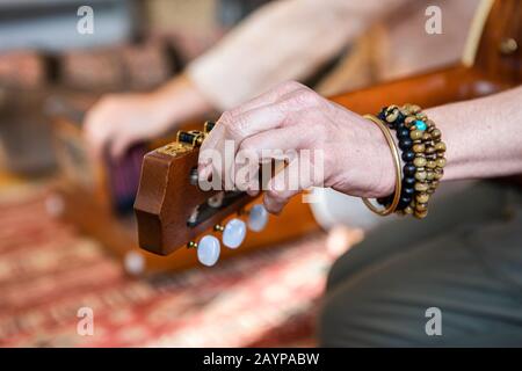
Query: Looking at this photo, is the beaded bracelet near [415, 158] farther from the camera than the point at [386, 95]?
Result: nope
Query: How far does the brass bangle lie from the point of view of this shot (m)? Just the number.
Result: 0.605
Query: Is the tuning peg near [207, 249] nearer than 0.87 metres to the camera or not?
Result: yep
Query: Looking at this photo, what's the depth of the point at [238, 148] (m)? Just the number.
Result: 0.567
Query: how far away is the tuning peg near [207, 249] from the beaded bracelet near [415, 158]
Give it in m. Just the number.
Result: 0.147
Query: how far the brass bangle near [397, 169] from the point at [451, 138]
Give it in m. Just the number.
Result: 0.054
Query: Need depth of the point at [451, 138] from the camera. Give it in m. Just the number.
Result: 0.633
